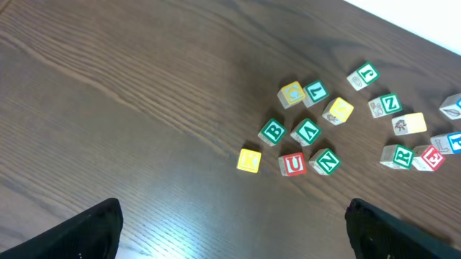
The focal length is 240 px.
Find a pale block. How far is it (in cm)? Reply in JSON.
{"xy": [450, 107], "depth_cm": 38.1}
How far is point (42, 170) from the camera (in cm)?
35.5
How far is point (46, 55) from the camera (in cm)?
38.5
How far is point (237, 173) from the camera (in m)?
0.368
